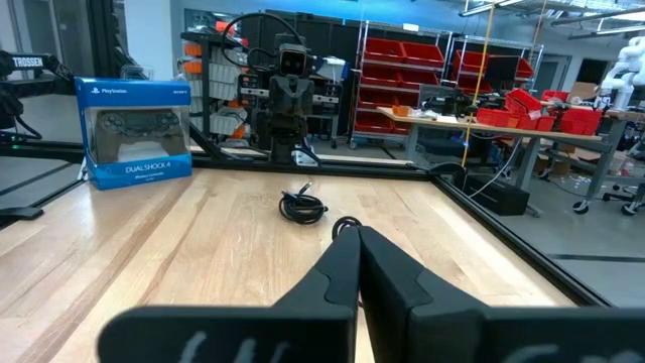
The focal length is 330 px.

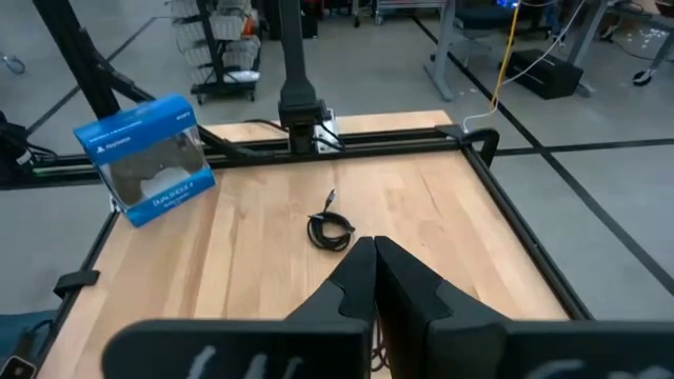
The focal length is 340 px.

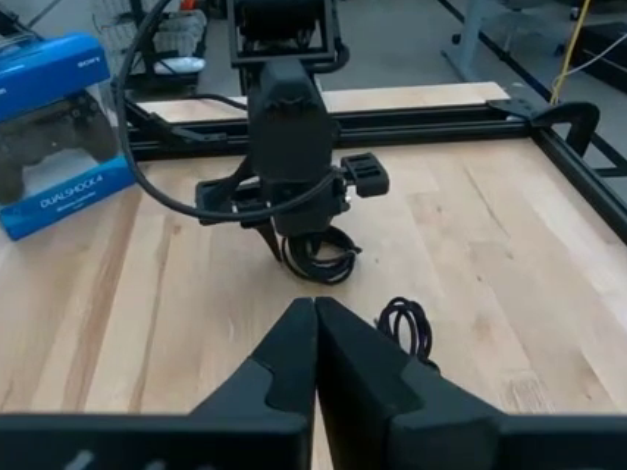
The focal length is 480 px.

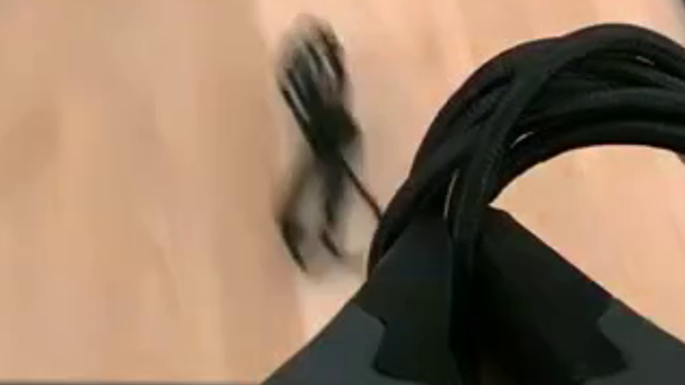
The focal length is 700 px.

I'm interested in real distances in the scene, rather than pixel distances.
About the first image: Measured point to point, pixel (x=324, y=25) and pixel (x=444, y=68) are 1.60 m apart.
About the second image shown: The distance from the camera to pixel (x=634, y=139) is 2.20 m.
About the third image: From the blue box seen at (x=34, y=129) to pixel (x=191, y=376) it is 0.32 m.
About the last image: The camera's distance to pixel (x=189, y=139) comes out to 0.45 m.
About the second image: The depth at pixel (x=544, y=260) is 0.53 m.
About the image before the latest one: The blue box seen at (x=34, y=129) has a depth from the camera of 0.48 m.
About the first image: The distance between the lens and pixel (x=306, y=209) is 0.53 m.
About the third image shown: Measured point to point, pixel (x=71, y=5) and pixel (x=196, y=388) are 4.21 m apart.
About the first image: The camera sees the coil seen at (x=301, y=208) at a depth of 0.53 m.
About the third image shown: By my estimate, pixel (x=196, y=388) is 0.38 m from the camera.
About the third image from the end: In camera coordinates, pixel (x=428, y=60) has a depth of 3.16 m.
